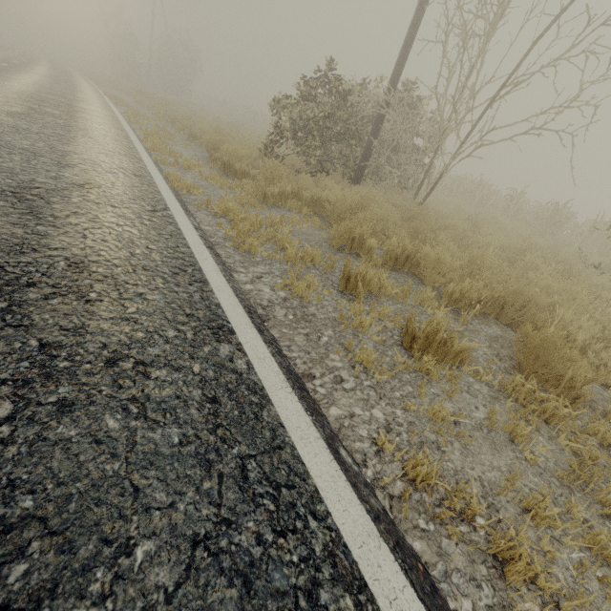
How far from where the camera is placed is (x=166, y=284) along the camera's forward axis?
2.33 m

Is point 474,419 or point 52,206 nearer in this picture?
point 474,419

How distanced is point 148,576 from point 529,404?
2892 mm

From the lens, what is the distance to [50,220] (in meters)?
2.62

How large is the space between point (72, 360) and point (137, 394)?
384 mm

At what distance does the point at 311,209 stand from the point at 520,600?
620 centimetres

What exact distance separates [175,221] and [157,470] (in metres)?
2.99

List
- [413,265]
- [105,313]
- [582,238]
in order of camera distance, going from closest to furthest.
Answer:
[105,313], [413,265], [582,238]

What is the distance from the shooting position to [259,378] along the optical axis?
1.79m

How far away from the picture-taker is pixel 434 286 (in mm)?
4543

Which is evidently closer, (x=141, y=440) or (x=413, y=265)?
(x=141, y=440)

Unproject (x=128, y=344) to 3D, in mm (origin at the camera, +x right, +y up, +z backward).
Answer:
(-980, -214, -1691)

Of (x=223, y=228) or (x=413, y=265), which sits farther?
(x=413, y=265)

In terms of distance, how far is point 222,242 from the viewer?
370 cm

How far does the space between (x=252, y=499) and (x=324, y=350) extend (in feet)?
4.41

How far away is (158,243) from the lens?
2881 mm

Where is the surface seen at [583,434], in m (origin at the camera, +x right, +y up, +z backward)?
(2.03, -0.94, -2.23)

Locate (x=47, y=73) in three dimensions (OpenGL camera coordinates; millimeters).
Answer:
(-13644, 12282, -16141)

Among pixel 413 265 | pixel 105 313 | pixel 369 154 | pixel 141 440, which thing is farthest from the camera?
pixel 369 154

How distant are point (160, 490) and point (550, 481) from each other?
2.27 m

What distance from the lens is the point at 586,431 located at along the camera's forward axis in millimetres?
2438

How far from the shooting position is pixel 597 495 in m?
1.93
